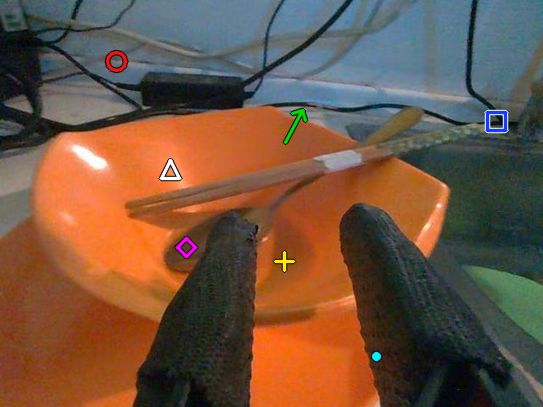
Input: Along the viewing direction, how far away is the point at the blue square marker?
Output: I'd say 50.7 cm.
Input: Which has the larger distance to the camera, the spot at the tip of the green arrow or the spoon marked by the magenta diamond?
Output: The spot at the tip of the green arrow, it's more distant.
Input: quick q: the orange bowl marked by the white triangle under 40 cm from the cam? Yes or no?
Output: yes
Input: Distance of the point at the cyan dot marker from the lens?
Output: The camera is 7.2 cm from the point at the cyan dot marker.
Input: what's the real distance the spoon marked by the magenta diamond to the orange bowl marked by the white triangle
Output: Approximately 5.7 cm.
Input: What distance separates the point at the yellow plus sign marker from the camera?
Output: About 19.8 cm from the camera.
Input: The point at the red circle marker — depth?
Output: Somewhere near 46.3 cm.
